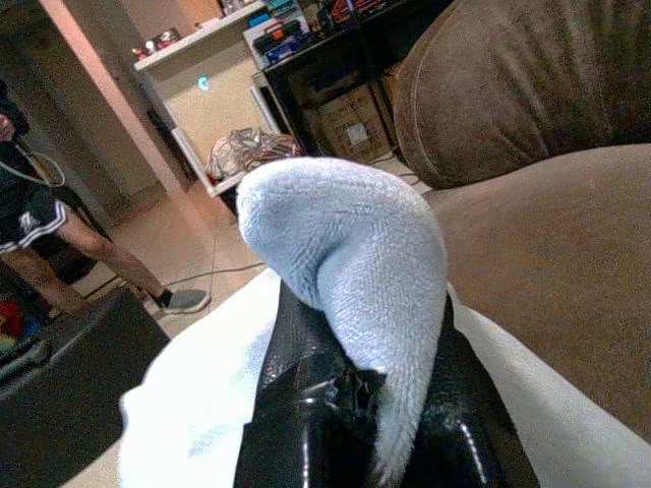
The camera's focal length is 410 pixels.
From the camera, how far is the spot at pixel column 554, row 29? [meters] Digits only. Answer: 0.633
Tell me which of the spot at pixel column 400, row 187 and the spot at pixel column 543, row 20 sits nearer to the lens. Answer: spot at pixel column 400, row 187
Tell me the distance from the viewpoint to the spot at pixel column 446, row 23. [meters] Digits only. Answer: 0.702
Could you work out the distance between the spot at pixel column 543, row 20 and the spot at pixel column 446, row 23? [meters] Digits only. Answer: 0.150
